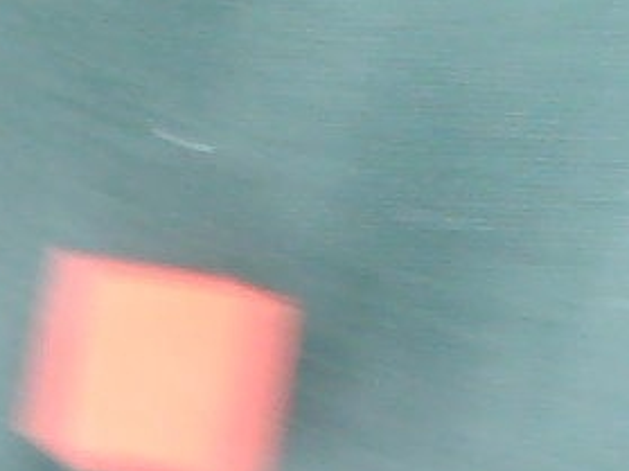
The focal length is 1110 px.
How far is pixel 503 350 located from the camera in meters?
0.223

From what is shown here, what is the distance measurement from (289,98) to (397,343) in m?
0.054

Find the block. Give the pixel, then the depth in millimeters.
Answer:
(158,370), 193 millimeters

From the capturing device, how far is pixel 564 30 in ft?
0.741

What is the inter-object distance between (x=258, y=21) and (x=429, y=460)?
0.094 meters

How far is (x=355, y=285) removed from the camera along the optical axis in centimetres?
22.2

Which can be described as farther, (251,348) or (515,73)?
(515,73)

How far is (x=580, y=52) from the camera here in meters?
0.226

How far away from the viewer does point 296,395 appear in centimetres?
22.1

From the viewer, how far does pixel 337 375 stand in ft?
0.727

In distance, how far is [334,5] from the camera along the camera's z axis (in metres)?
0.224

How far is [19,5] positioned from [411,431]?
11.5 centimetres

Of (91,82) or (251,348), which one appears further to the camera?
(91,82)

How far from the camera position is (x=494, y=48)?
0.225 m

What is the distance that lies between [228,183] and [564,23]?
7.4 centimetres

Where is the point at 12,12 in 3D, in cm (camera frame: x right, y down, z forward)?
(-6.0, -4.4, 22.3)

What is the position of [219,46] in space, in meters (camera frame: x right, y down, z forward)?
(-0.019, -0.038, 0.223)
